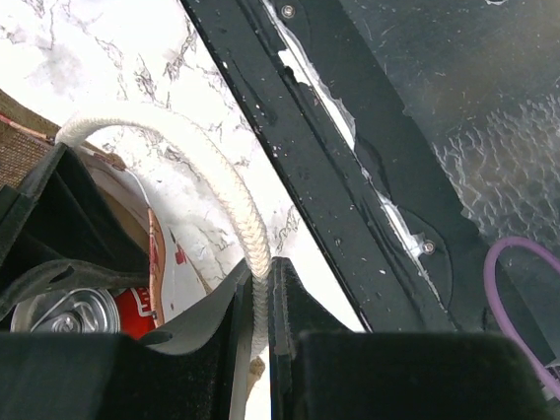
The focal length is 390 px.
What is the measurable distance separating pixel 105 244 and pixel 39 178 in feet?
0.143

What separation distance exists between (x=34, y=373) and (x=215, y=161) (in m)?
0.093

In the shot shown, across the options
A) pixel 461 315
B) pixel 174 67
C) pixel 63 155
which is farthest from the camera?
pixel 174 67

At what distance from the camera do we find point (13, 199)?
4.59 inches

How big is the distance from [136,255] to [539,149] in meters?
0.346

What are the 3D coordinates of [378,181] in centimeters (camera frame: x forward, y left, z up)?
(33.1, -8.4, 2.4)

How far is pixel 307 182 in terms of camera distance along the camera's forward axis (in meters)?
0.333

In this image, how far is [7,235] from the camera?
0.355ft

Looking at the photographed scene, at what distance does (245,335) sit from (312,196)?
0.234m

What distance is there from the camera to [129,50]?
343 mm

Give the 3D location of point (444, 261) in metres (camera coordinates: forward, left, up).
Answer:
(0.324, -0.139, -0.044)

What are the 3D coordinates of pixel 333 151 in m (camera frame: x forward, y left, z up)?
(0.337, -0.047, 0.051)

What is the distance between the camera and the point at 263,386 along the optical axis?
30.9cm

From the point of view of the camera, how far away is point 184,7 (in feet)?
1.150

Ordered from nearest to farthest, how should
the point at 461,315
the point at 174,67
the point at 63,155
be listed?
1. the point at 63,155
2. the point at 461,315
3. the point at 174,67

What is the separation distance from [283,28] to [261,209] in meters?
0.164

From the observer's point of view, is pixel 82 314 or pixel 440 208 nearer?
pixel 82 314

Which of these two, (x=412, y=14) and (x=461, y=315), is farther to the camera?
(x=412, y=14)

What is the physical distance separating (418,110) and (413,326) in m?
0.187

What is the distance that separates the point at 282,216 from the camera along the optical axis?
1.075 ft

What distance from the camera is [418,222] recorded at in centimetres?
32.7

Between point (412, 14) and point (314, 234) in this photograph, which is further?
point (412, 14)

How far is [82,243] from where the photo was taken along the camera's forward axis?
6.29 inches
